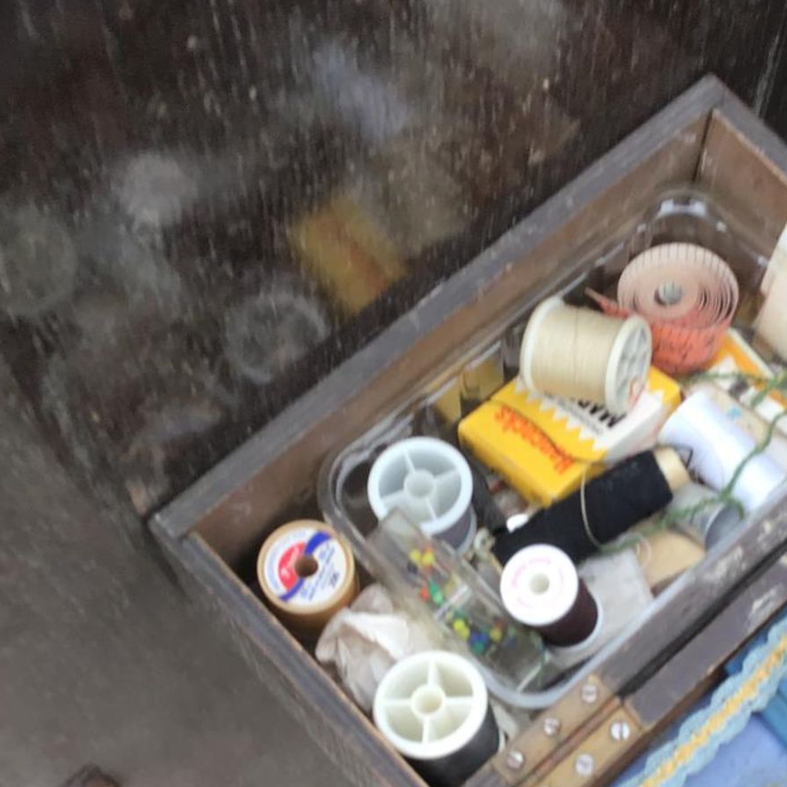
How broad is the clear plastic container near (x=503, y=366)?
12.4 centimetres wide.
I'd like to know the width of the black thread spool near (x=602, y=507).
I'd say 2.5 centimetres.
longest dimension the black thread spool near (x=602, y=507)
Around 7.9 centimetres, longest side.
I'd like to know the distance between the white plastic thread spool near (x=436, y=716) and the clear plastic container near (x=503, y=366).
Close to 15.6 centimetres.
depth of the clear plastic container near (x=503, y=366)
I'd estimate 73.6 centimetres.
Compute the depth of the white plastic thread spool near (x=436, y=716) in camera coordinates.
I'd estimate 65.7 centimetres.
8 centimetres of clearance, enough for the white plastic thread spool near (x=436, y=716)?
yes
